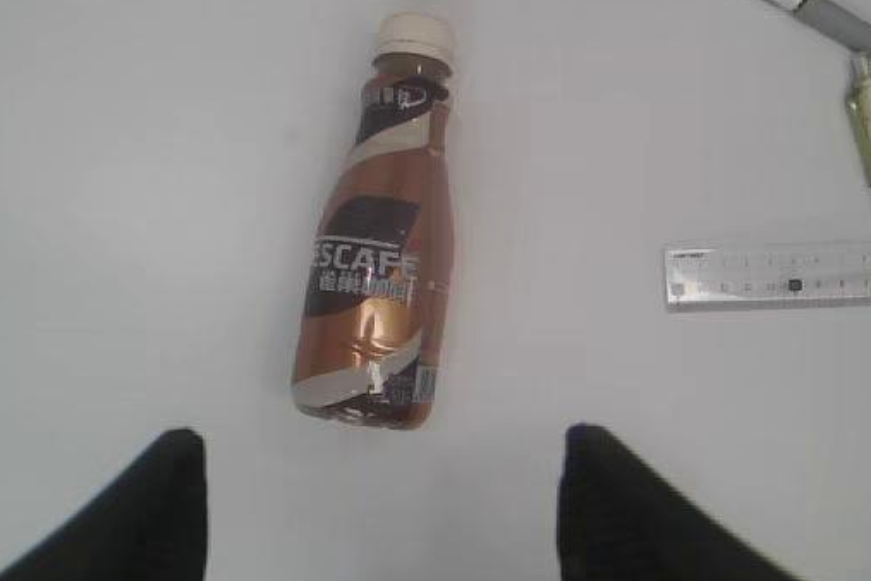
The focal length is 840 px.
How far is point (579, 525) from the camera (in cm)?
10.8
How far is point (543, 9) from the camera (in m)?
0.381
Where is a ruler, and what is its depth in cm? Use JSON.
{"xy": [796, 275], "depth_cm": 37.6}
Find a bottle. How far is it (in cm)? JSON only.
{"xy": [383, 251], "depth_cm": 31.6}
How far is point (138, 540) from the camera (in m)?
0.089
